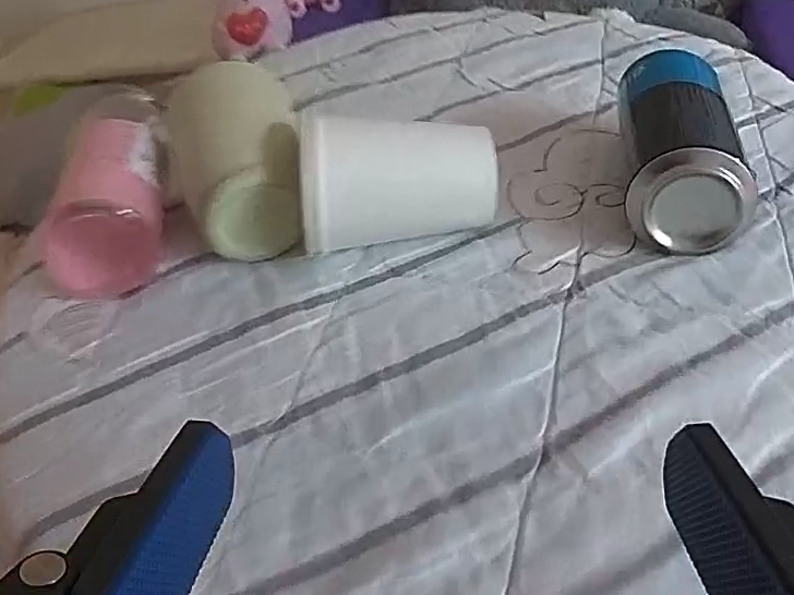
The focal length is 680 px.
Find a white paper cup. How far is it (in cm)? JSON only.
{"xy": [399, 183], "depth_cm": 31.7}
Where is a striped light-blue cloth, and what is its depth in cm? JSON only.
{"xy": [459, 385], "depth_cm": 27.7}
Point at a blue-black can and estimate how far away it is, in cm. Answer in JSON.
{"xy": [683, 150], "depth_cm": 29.2}
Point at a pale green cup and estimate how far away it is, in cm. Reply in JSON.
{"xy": [230, 156], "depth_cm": 32.2}
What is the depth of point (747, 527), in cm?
8.4
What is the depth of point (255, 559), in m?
0.224
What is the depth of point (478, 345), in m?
0.292
